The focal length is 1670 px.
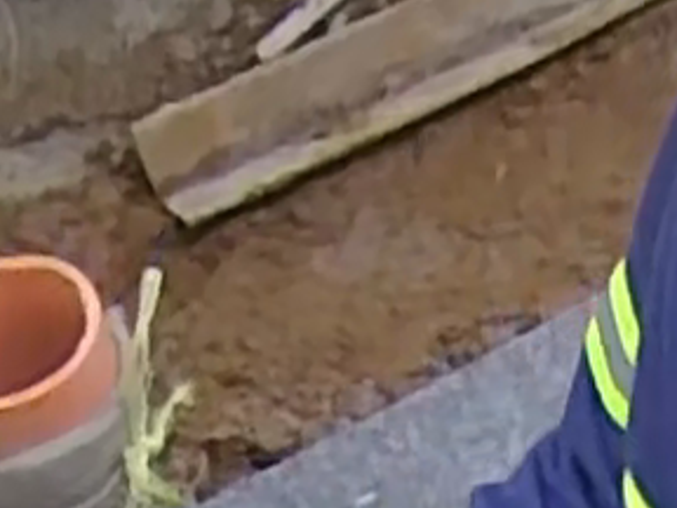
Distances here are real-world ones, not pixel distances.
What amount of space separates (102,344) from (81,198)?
245 millimetres

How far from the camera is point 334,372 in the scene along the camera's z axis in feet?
2.80

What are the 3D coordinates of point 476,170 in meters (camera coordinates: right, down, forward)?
(0.079, -0.048, 0.955)

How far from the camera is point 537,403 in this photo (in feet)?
2.29

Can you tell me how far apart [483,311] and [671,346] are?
1.686ft

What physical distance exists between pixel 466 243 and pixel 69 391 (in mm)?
273

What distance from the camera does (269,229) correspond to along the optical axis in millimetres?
908

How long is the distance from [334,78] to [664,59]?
8.11 inches

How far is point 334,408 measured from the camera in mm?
830

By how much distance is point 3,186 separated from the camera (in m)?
0.95

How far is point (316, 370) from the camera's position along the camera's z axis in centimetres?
85.4

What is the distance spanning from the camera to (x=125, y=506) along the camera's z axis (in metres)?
0.73

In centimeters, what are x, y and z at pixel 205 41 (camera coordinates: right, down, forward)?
(-7.7, -12.4, 97.1)

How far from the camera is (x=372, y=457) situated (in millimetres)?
691

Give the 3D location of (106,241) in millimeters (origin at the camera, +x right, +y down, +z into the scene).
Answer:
(-128, -7, 925)

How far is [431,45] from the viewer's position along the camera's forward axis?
981mm

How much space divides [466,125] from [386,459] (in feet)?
1.05
